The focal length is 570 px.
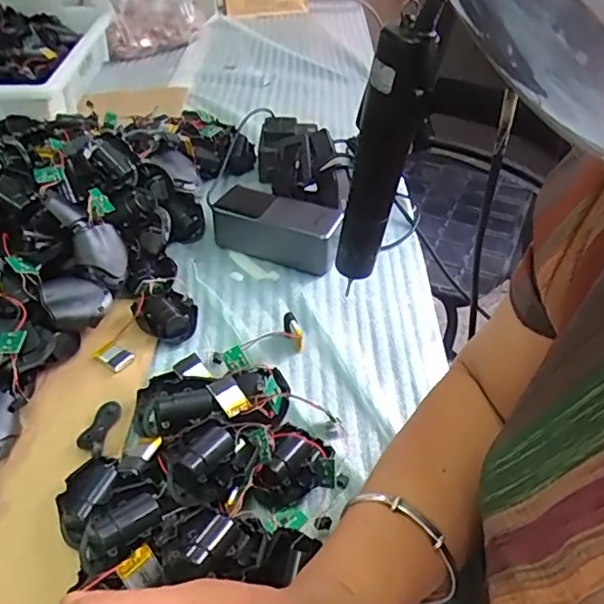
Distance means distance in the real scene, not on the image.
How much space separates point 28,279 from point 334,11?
2.957ft

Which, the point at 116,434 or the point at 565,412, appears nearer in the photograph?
the point at 565,412

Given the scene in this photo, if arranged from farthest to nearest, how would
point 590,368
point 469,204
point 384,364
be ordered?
point 469,204
point 384,364
point 590,368

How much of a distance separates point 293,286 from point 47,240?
23.0cm

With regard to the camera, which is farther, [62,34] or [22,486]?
[62,34]

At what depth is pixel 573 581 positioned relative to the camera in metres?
0.217

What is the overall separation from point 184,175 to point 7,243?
0.193 meters

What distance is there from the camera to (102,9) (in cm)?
100.4

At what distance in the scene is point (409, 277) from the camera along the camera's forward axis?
57.2 centimetres

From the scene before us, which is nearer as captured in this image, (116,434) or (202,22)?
(116,434)

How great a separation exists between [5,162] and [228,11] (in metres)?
0.686

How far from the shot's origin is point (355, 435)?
43.6 cm

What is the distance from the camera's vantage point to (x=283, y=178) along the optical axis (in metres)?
0.603

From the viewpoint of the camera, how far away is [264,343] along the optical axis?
48.3 cm

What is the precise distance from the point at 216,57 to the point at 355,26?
0.336 m

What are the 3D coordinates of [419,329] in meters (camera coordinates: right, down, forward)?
(0.108, 0.025, 0.519)

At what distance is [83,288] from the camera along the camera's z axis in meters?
0.502

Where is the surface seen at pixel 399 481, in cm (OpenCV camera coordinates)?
(5.6, 10.3, 32.4)

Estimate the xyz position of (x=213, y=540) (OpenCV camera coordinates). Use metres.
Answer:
(-0.051, 0.137, 0.326)

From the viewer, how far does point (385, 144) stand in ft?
1.268

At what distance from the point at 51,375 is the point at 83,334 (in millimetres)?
43

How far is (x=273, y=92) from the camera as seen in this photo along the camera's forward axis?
2.833 feet

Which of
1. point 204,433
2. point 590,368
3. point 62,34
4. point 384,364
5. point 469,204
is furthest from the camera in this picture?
point 469,204
